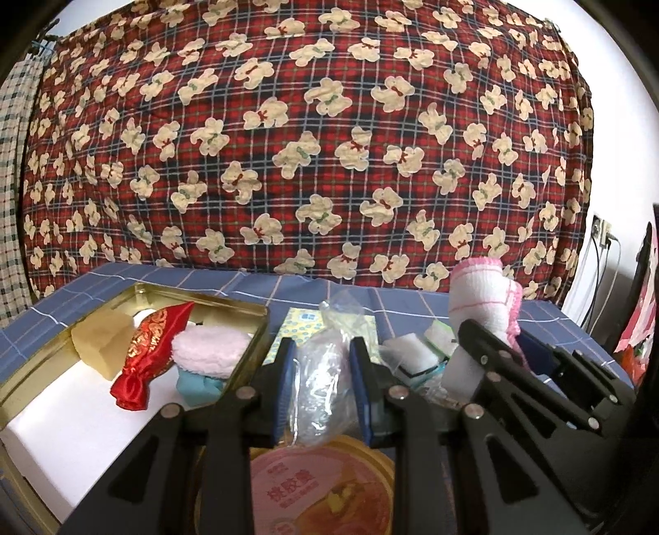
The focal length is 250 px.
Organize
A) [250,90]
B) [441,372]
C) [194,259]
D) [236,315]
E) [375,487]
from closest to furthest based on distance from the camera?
[375,487], [441,372], [236,315], [250,90], [194,259]

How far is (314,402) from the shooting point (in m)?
0.10

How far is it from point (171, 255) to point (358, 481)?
52.1cm

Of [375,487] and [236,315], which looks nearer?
[375,487]

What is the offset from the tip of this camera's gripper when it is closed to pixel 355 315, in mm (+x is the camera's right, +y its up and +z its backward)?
(19, 16, -8)

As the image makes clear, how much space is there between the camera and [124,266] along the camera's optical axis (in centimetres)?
43.6

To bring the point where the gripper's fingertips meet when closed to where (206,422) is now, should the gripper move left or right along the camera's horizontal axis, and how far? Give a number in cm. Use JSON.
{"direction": "left", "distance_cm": 3.7}

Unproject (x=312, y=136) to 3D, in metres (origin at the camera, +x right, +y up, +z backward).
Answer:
(-0.016, 0.235, -0.360)

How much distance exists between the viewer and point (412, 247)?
0.46 metres

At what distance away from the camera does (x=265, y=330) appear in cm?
23.0

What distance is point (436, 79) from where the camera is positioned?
0.31m

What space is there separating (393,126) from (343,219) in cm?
19.1

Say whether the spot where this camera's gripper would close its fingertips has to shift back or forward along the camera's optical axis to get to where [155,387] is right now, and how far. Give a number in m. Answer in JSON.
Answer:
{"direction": "forward", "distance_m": 0.048}

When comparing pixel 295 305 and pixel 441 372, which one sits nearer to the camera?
pixel 441 372

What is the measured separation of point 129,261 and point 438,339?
0.64 meters

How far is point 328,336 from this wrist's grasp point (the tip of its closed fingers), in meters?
0.01

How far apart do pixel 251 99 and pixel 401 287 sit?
1.493 ft

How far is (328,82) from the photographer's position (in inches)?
12.53

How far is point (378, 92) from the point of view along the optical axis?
1.068 ft

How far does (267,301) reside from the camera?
374 mm

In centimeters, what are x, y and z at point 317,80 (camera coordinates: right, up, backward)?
(-0.8, 33.0, -31.7)

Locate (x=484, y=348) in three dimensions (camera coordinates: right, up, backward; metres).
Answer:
(0.087, -0.036, -0.112)

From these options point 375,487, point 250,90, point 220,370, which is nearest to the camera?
point 375,487

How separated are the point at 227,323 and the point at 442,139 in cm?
45.9

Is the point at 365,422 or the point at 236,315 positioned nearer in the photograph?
the point at 365,422

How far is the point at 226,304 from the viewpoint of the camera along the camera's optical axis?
0.870 ft

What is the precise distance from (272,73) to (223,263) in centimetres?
36.7
